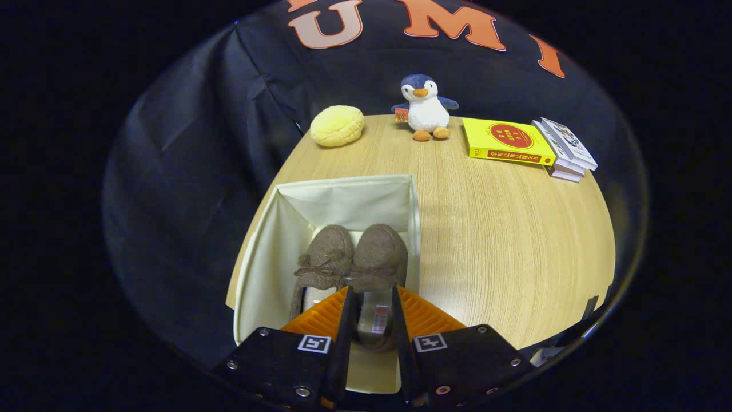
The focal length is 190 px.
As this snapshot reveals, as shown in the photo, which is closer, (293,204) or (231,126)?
(293,204)

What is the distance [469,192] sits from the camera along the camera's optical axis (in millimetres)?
381

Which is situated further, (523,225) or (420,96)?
(420,96)

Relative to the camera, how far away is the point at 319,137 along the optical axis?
49.1 centimetres

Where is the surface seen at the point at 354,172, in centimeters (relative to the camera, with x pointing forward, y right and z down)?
(48.0, -4.6, -12.4)

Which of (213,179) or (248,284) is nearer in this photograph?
(248,284)

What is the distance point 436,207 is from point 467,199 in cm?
7.5

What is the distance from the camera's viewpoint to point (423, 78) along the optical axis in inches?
14.20

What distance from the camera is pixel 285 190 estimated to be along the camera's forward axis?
255mm

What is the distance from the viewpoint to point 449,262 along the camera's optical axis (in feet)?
1.020

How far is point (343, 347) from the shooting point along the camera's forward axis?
68 mm

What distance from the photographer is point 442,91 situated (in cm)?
53.9

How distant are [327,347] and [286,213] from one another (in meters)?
0.254

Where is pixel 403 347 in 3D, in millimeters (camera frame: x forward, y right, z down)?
(64, 15, 71)

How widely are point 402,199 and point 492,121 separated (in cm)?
51.9

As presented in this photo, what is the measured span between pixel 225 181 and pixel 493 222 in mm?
1018

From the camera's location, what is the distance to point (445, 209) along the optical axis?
1.220ft

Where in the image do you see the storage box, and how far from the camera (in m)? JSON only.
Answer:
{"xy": [343, 200], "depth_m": 0.259}
